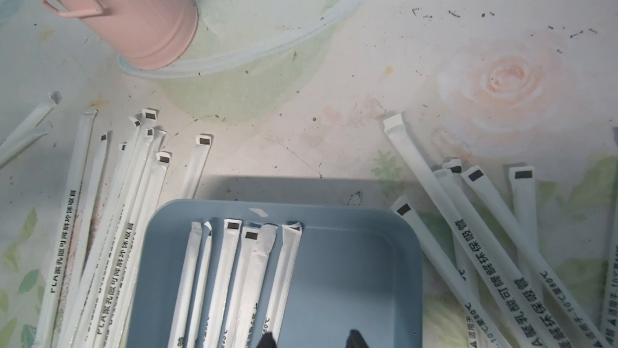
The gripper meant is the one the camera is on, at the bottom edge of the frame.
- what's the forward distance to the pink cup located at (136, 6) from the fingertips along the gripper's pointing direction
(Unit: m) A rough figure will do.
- Along the gripper's pointing direction, the pink cup located at (136, 6) lies ahead of the fingertips by 0.19 metres.
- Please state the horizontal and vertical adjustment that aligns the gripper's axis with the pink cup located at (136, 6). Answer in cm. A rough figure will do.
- The alignment correction needed for the pink cup located at (136, 6) in gripper coordinates is 14 centimetres left and 13 centimetres up.
